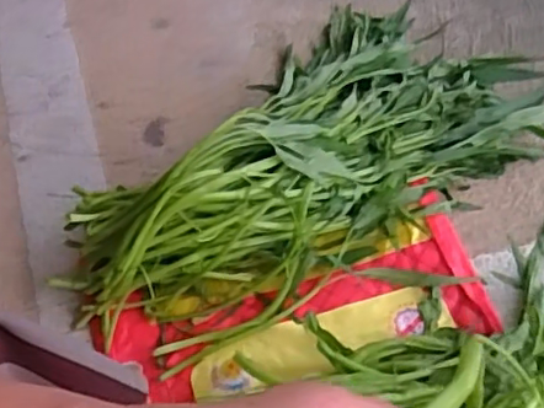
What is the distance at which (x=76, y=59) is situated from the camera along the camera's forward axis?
994mm

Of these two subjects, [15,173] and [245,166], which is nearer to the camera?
[245,166]

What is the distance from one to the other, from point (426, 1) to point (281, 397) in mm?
885

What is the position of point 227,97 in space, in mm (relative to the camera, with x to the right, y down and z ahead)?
(-60, -142, 965)

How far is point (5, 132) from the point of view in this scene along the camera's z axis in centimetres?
94.5

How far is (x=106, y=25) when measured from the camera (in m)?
1.03

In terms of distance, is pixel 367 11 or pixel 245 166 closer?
pixel 245 166

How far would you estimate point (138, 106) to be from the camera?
3.154 ft

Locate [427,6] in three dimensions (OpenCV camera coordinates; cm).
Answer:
(22.4, -28.5, 105.6)

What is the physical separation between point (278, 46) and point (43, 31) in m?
0.34

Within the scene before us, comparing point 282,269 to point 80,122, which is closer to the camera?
point 282,269

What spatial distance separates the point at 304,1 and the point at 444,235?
1.363 ft

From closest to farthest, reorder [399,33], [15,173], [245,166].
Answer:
1. [245,166]
2. [15,173]
3. [399,33]

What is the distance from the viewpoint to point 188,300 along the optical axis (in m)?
0.83

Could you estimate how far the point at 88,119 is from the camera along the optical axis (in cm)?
96.0

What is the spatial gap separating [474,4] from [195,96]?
0.43m

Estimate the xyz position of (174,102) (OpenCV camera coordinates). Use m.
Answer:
(-0.131, -0.135, 0.960)

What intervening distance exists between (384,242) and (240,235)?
17.9cm

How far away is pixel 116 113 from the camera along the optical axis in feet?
3.15

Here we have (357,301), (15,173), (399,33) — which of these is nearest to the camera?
(357,301)

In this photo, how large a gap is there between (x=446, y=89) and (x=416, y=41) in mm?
106

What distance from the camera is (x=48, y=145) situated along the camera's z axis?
3.069 feet

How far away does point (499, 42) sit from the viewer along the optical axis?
1015 millimetres
